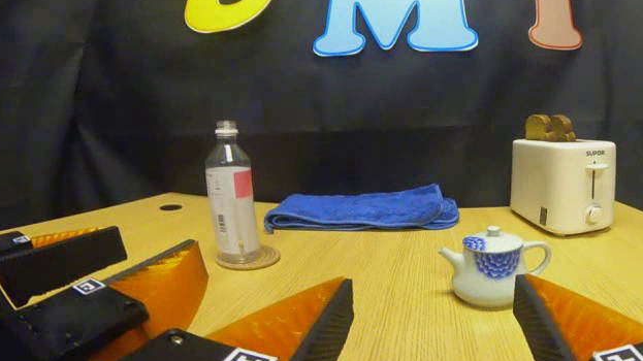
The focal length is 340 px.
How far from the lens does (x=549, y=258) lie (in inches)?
10.31

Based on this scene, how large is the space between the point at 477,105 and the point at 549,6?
0.344m

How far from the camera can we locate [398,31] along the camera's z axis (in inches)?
23.85

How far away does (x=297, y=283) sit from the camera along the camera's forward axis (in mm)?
374

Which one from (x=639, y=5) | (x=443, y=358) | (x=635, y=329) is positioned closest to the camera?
(x=635, y=329)

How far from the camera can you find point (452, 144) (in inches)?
24.59

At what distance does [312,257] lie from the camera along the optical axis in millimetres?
453

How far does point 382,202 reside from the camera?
24.55 inches

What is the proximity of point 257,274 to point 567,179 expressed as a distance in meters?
0.450

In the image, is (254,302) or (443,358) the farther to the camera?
(254,302)

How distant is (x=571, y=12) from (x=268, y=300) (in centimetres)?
87.0

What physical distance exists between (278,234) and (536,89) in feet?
2.018

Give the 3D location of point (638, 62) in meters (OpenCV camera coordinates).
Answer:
(0.707, -0.301, 0.441)

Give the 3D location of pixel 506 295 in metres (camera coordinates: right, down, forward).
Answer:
(0.158, 0.127, 0.252)

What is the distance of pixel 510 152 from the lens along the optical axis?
1.950 feet

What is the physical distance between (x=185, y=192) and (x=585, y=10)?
3.730 ft

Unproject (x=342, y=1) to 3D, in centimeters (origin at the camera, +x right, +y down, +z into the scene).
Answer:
(1.8, -43.9, 62.7)

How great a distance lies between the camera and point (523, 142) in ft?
1.616

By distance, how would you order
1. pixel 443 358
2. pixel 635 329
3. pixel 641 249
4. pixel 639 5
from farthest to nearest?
1. pixel 639 5
2. pixel 641 249
3. pixel 443 358
4. pixel 635 329

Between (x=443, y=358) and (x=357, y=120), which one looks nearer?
(x=443, y=358)

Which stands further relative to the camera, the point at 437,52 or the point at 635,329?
the point at 437,52

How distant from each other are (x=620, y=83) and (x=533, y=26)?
0.902 feet

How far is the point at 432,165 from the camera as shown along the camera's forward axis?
0.646 metres
